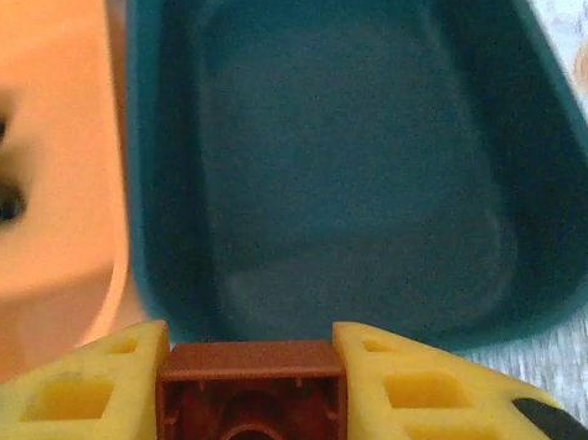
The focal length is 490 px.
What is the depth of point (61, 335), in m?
0.238
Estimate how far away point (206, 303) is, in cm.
21.6
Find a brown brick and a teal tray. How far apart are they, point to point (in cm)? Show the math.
Brown brick: at (251, 407), depth ≈ 8.1 cm
Teal tray: at (340, 177), depth ≈ 23.9 cm
Offset in the image plane ≈ 5.7 cm
Depth offset = 23.9 - 8.1 = 15.8 cm
Total distance = √(offset in the image plane² + depth offset²) = √(5.7² + 15.8²) = 16.8 cm
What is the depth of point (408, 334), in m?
0.204
